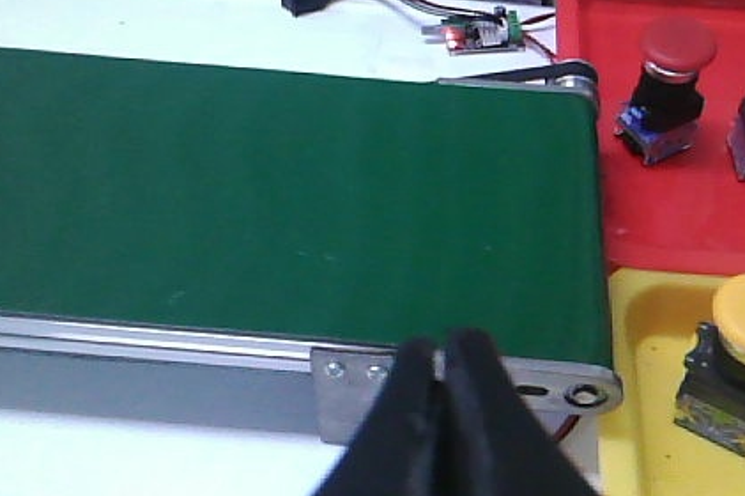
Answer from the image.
Check this for me: is the red button near <678, 45> wider than 1.7 centimeters?
=> Yes.
If we moved the red button near <678, 45> instead of the camera, which way sideways would it need to go to be horizontally centred in the photo?
=> Left.
